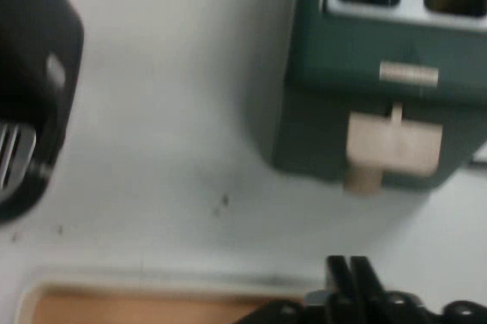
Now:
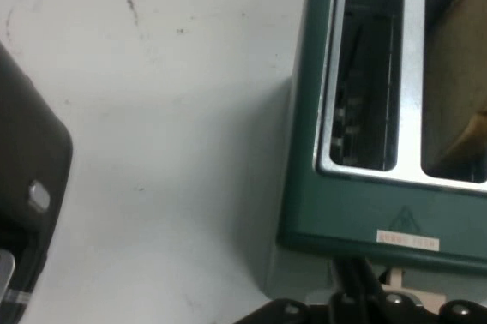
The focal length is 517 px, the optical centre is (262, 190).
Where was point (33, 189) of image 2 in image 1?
[49, 60]
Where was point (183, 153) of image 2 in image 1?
[192, 37]
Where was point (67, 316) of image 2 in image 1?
[88, 188]
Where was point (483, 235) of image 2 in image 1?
[480, 68]
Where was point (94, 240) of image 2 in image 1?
[109, 120]
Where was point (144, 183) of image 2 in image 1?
[154, 66]
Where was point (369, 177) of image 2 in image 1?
[374, 17]
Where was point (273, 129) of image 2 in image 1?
[279, 12]
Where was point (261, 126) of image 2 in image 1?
[267, 10]
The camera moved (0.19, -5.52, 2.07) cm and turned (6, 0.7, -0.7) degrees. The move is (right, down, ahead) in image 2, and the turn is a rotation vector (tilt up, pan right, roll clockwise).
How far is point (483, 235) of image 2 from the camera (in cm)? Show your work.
In image 1: (480, 68)
Lens distortion: small
With the camera's turn undone = (480, 68) rotated by (-6, -0.7, 0.7) degrees = (470, 127)
Disparity in y = 127 − 235 = -108 px
Pixels from centre = 127 − 190 = -63 px
Depth = (focal length × move down − pixels from centre × move ahead) ÷ disparity = (517 × (-5.52) − (-63) × 2.07) ÷ (-108) = (-2853.84 − (-130.41)) ÷ (-108) = -2723.43 ÷ (-108) = 25.2 cm
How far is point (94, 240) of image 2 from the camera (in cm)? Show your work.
In image 1: (109, 120)
Lens distortion: small
With the camera's turn undone = (109, 120) rotated by (-6, -0.7, 0.7) degrees = (104, 173)
Disparity in y = 173 − 240 = -67 px
Pixels from centre = 173 − 190 = -17 px
Depth = (focal length × move down − pixels from centre × move ahead) ÷ disparity = (517 × (-5.52) − (-17) × 2.07) ÷ (-67) = (-2853.84 − (-35.19)) ÷ (-67) = -2818.65 ÷ (-67) = 42.1 cm
